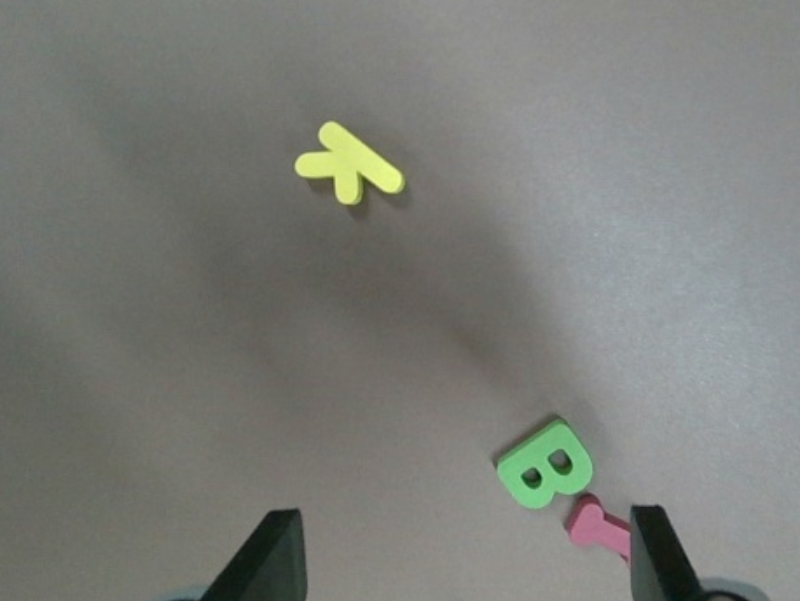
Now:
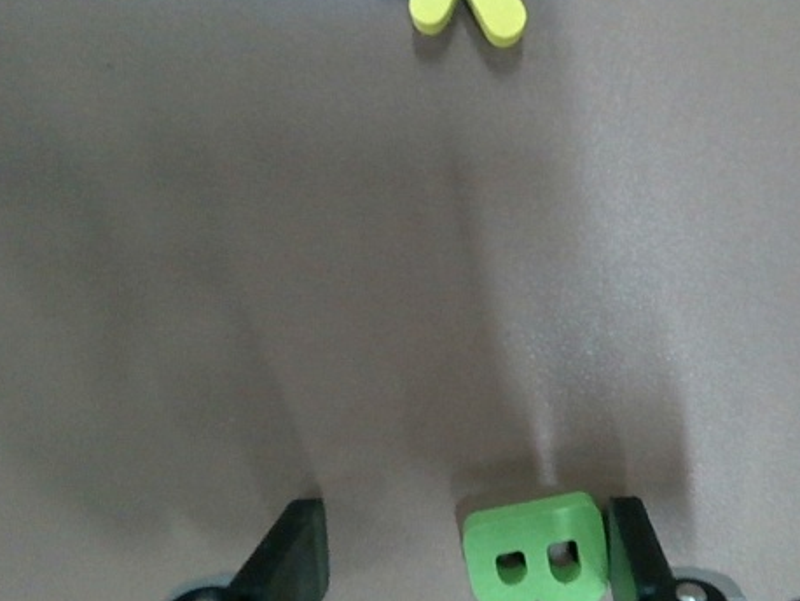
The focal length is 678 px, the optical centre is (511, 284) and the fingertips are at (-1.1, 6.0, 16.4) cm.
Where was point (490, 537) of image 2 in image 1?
[513, 465]
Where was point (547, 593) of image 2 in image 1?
[559, 484]
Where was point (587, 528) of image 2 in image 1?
[566, 438]
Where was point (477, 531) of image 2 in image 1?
[504, 465]
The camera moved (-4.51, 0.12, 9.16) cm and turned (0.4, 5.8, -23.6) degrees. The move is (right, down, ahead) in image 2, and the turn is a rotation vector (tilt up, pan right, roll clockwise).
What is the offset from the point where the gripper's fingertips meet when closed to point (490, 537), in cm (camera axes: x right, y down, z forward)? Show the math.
Same point in image 1: (513, 465)
Lens distortion: small
Without the rotation = (513, 465) rotated by (-0.4, -5.8, 23.6) degrees = (371, 443)
Parallax in x = 371 − 490 = -119 px
Pixels from centre = 371 − 511 = -140 px
Depth = (focal length × move right − pixels from centre × move ahead) ÷ parallax = (678 × (-4.51) − (-140) × 9.16) ÷ (-119) = (-3057.78 − (-1282.4)) ÷ (-119) = -1775.38 ÷ (-119) = 14.9 cm
Right of the camera = (x − centre x) × depth ÷ focal length = (490 − 511) × 14.9 ÷ 678 = -0.5 cm
Down from the camera = (y − centre y) × depth ÷ focal length = (537 − 284) × 14.9 ÷ 678 = 5.6 cm
From the fingertips = (right, down, depth) − fingertips = (-0.5, 5.6, 14.9) − (-1.1, 6.0, 16.4) = (0.6, -0.4, -1.5) cm
Between the fingers? yes
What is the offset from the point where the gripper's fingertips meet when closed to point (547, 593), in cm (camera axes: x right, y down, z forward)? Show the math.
Same point in image 1: (559, 484)
Lens distortion: small
Without the rotation = (559, 484) rotated by (-0.4, -5.8, 23.6) degrees = (407, 478)
Parallax in x = 407 − 547 = -140 px
Pixels from centre = 407 − 511 = -104 px
Depth = (focal length × move right − pixels from centre × move ahead) ÷ parallax = (678 × (-4.51) − (-104) × 9.16) ÷ (-140) = (-3057.78 − (-952.64)) ÷ (-140) = -2105.14 ÷ (-140) = 15.0 cm
Right of the camera = (x − centre x) × depth ÷ focal length = (547 − 511) × 15.0 ÷ 678 = 0.8 cm
Down from the camera = (y − centre y) × depth ÷ focal length = (593 − 284) × 15.0 ÷ 678 = 6.8 cm
From the fingertips = (right, down, depth) − fingertips = (0.8, 6.8, 15.0) − (-1.1, 6.0, 16.4) = (1.9, 0.8, -1.4) cm
Between the fingers? yes
